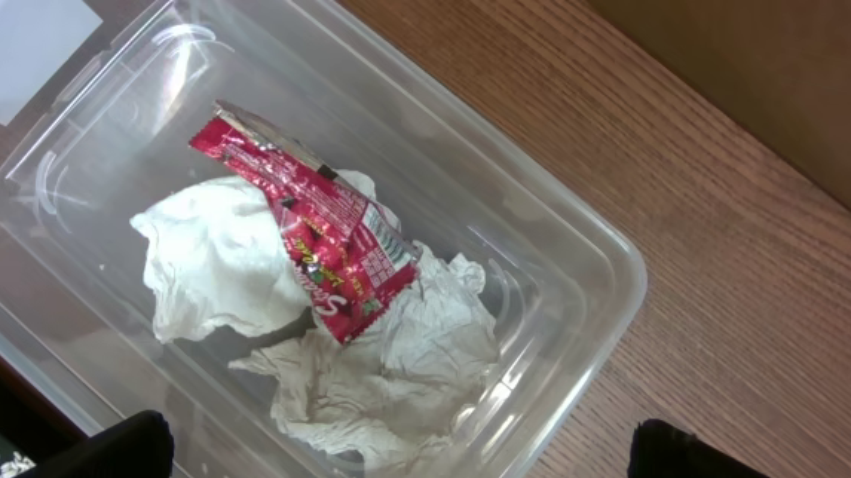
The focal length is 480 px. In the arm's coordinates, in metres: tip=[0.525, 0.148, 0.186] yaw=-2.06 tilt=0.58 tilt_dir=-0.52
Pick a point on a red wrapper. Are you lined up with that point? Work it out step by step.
Red wrapper: at (352, 257)
Going straight down, the gripper lands at: (395, 369)
Offset right in the image ≈ -0.022 m
Offset up in the image ≈ 0.058 m
Image right, in the arm's axes = (cos(yaw), sin(yaw)) = (cos(-2.06), sin(-2.06)) = (-0.470, -0.883)
Image up, in the arm's axes = (-sin(yaw), cos(yaw)) = (0.883, -0.470)
Move = offset right × image right + offset up × image up = -0.022 × (-0.470, -0.883) + 0.058 × (0.883, -0.470) = (0.062, -0.008) m
Target = tip + move = (0.525, 0.148) + (0.062, -0.008) = (0.587, 0.140) m
Distance to move = √(0.062² + (-0.008)²) = 0.063 m
Lined up (within 0.02 m)? 0.063 ≥ 0.02, so no
